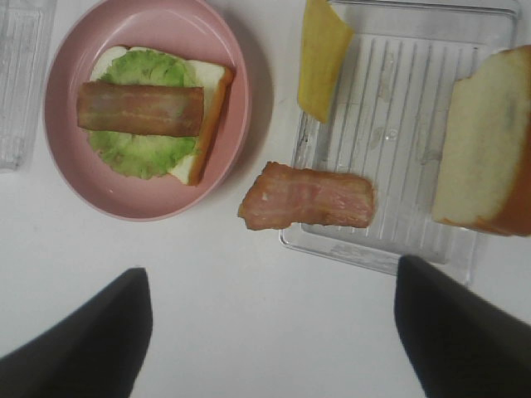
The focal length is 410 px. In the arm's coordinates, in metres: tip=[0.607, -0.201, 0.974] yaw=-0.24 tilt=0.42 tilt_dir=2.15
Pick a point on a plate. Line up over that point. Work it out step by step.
Plate: pixel (167, 21)
Going straight down, the gripper lands at: (341, 204)
Gap right in the image ≈ -0.167 m
Gap up in the image ≈ 0.158 m
Image right, in the arm's axes = (cos(yaw), sin(yaw)) = (cos(-0.24), sin(-0.24)) = (0.971, -0.238)
Image up, in the arm's axes = (-sin(yaw), cos(yaw)) = (0.238, 0.971)
Move = gap right × image right + gap up × image up = -0.167 × (0.971, -0.238) + 0.158 × (0.238, 0.971) = (-0.125, 0.193) m
Target = tip + move = (0.607, -0.201) + (-0.125, 0.193) = (0.482, -0.008) m
Distance to move = √((-0.125)² + 0.193²) = 0.230 m
Lined up before the move (within 0.02 m)? 0.230 ≥ 0.02, so no
